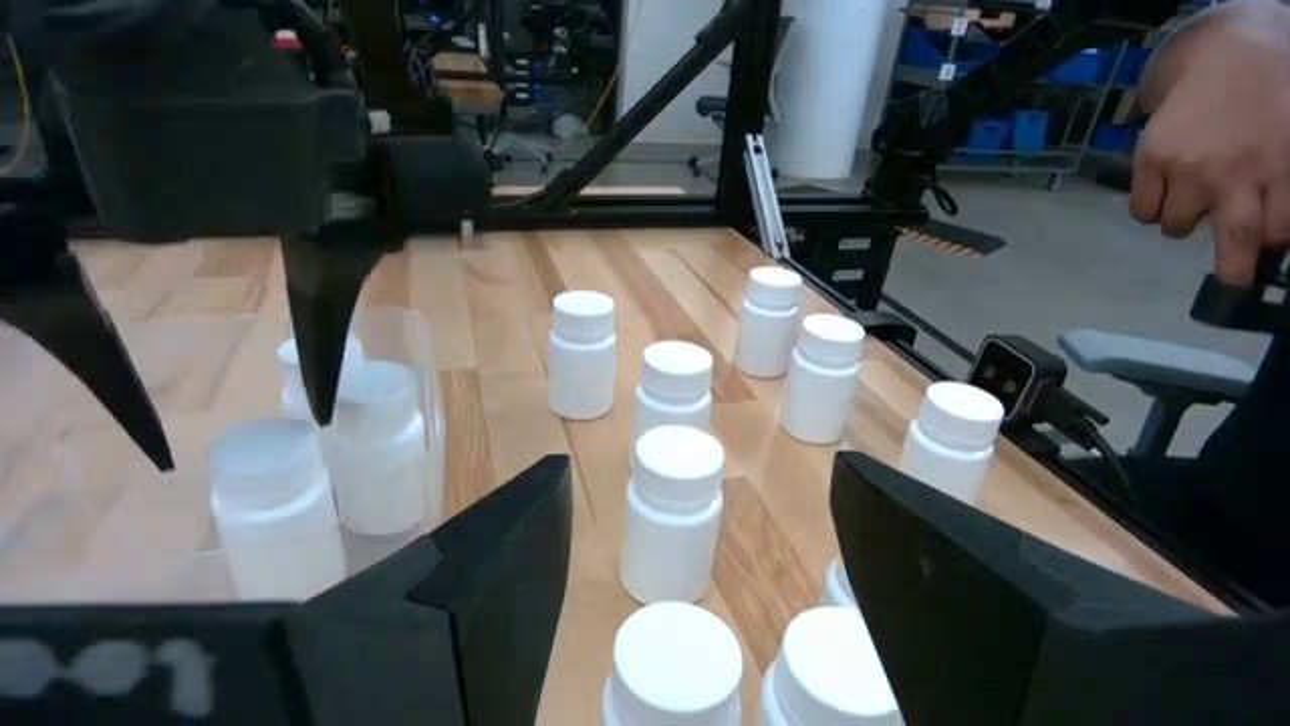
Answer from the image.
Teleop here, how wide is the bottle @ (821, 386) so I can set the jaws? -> About 1.6 inches.
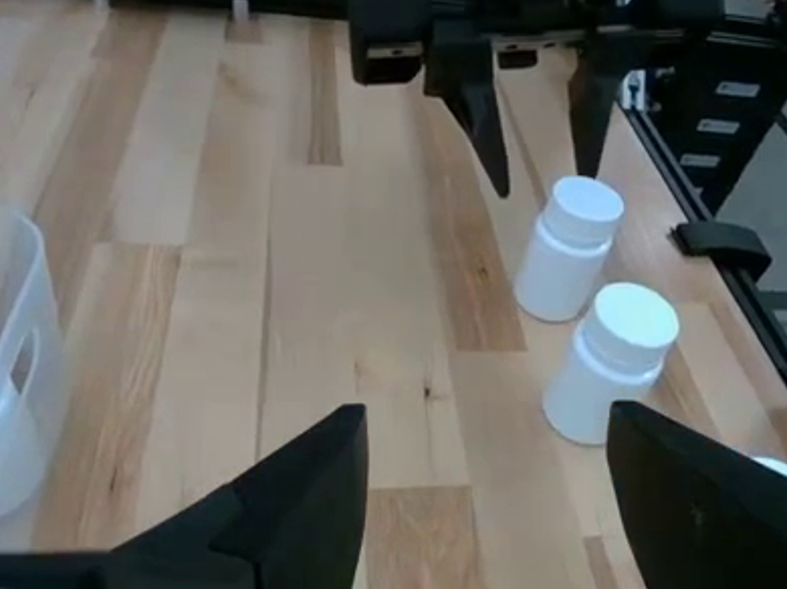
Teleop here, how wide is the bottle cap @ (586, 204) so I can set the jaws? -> About 1.3 inches.
